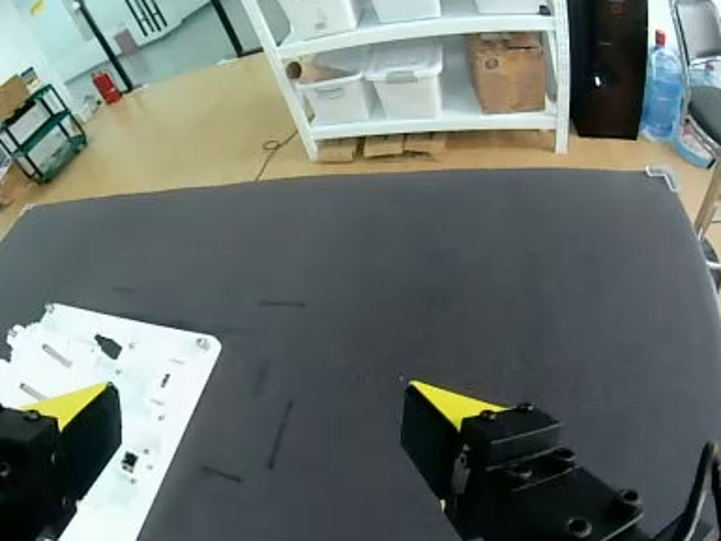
Operator: which one closer to camera, point (132, 10) or point (519, 476)?
Robot: Point (519, 476)
Operator: What's the spatial distance between point (349, 330) and the board seen at (160, 386), in millimetres?
Robot: 167 millimetres
Operator: distance from camera to the board seen at (160, 386), in millimetres?
Robot: 292 millimetres
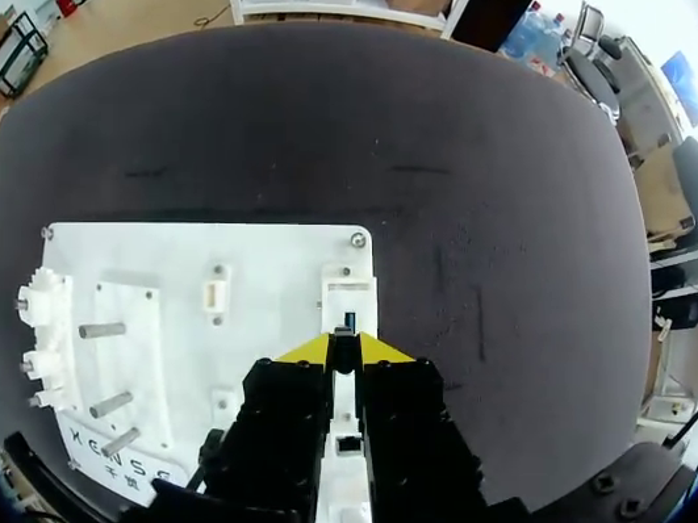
Operator: What's the spatial distance between the board seen at (174, 271) and the small white holder seen at (218, 287), in millimetres?
Robot: 40 millimetres
Operator: distance from camera to the small dark USB connector seen at (349, 319), in millimetres?
Robot: 143 millimetres
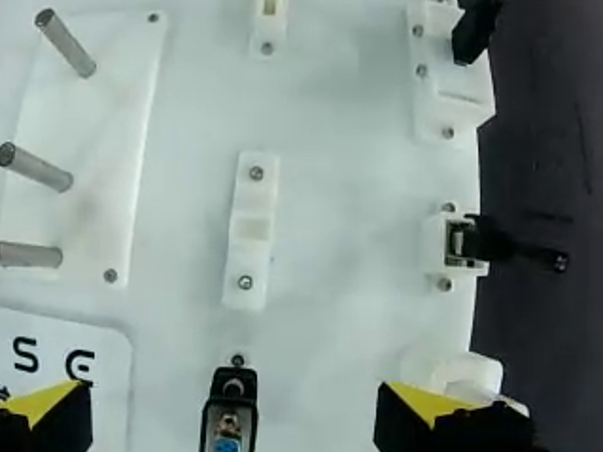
Operator: What's the spatial distance between the board seen at (329, 91) and the black plug seen at (479, 23), in millimetres?
Robot: 67 millimetres
Operator: distance from camera to the smaller connector seen at (484, 243), in millimetres?
Robot: 116 millimetres
